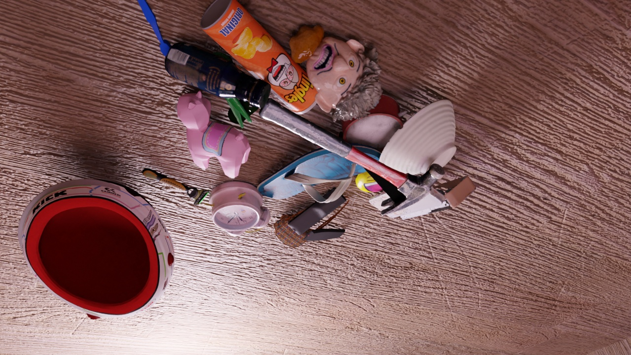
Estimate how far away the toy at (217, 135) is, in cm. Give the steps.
Endpoints: (178, 98), (245, 163)
Real size ≈ 16.2 cm
Apparent size = √((245 − 178)² + (163 − 98)²) = 93 px
Focal length ≈ 450 px
Depth = focal length × real size / apparent size = 450 × 16.2 / 93 = 78.4 cm
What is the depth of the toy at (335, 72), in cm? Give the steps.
Endpoints: (335, 37), (335, 121)
Real size ≈ 13.1 cm
Apparent size = 121 − 37 = 84 px
Depth = focal length × real size / apparent size = 450 × 13.1 / 84 = 70.2 cm
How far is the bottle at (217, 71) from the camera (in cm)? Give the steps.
Endpoints: (166, 55), (268, 98)
Real size ≈ 16.6 cm
Apparent size = √((268 − 166)² + (98 − 55)²) = 111 px
Depth = focal length × real size / apparent size = 450 × 16.6 / 111 = 67.3 cm
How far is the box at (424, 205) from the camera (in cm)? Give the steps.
Endpoints: (372, 206), (474, 185)
Real size ≈ 21.7 cm
Apparent size = √((474 − 372)² + (206 − 185)²) = 104 px
Depth = focal length × real size / apparent size = 450 × 21.7 / 104 = 93.9 cm
